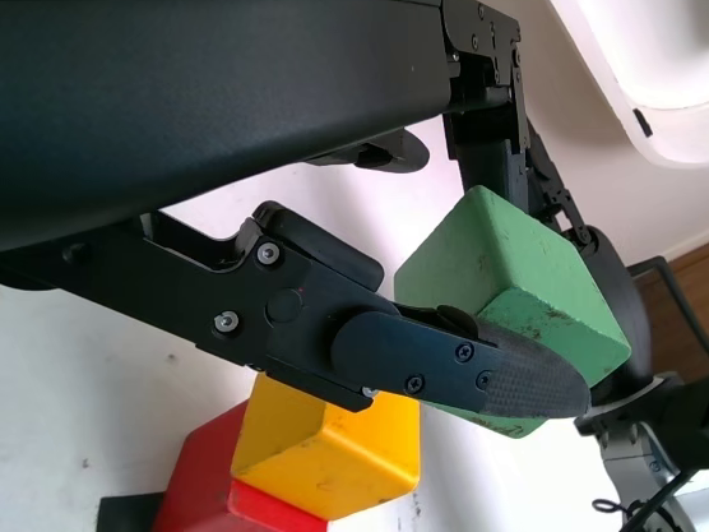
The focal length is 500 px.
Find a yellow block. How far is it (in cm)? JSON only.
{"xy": [336, 462], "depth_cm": 14.6}
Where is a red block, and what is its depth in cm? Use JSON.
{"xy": [205, 500], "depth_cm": 15.8}
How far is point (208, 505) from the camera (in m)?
0.155
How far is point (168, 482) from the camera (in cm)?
18.5
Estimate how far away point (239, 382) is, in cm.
23.3
